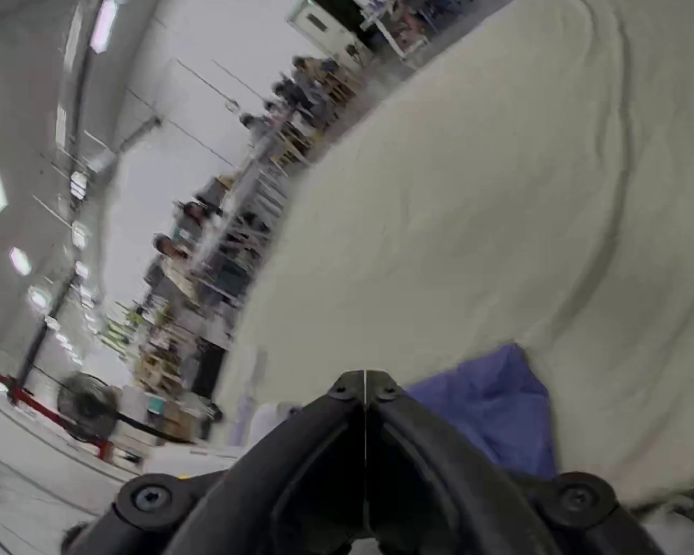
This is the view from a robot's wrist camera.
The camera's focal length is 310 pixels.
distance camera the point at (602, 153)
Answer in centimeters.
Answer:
The depth is 32.2 cm.
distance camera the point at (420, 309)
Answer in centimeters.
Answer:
The depth is 54.1 cm.
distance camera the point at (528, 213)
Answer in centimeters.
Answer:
The depth is 41.8 cm.
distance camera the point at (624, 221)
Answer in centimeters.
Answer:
The depth is 26.6 cm.
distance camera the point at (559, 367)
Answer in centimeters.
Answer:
The depth is 28.1 cm.
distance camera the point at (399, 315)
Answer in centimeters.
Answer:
The depth is 58.3 cm.
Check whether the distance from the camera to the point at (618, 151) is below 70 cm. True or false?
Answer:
true
